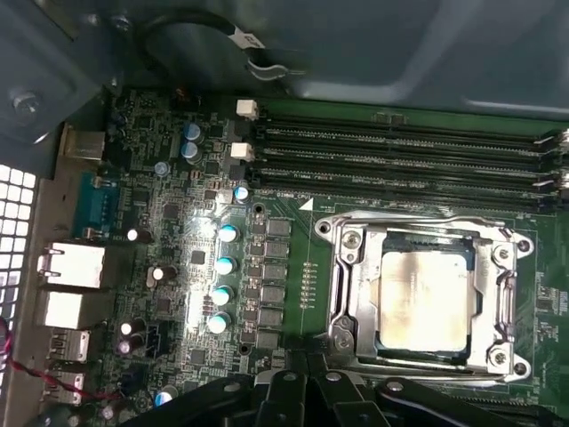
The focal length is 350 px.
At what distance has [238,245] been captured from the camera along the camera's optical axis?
0.172 meters

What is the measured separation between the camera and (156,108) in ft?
0.594

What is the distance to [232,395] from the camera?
0.337 feet

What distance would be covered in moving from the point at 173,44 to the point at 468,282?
0.539 ft

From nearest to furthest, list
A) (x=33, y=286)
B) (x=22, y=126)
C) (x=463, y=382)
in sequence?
1. (x=22, y=126)
2. (x=33, y=286)
3. (x=463, y=382)

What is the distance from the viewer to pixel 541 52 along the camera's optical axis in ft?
0.414

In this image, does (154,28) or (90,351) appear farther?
(90,351)

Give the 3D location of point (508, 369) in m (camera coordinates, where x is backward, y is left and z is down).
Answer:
(-0.159, -0.103, 0.069)

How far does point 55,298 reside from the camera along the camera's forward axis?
0.143 m

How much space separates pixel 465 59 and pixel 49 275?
0.187 m

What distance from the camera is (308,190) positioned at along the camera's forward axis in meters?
0.173

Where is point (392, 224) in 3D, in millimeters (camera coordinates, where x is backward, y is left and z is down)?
(-168, -52, 3)

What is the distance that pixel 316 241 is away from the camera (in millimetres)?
171

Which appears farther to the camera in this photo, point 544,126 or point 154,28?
point 544,126

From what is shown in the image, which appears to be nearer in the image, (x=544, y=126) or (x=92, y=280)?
(x=92, y=280)

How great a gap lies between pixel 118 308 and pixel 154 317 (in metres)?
0.018

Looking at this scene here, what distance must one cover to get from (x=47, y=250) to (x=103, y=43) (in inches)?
3.34

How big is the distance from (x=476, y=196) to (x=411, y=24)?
0.292 ft

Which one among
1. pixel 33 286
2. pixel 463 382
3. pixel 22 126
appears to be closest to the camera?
pixel 22 126

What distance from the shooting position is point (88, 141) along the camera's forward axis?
153mm

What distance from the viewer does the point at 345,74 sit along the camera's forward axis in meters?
0.161

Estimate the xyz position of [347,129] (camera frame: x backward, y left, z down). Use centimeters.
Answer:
(-17.4, -3.1, -4.4)

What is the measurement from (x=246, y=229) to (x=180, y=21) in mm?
92
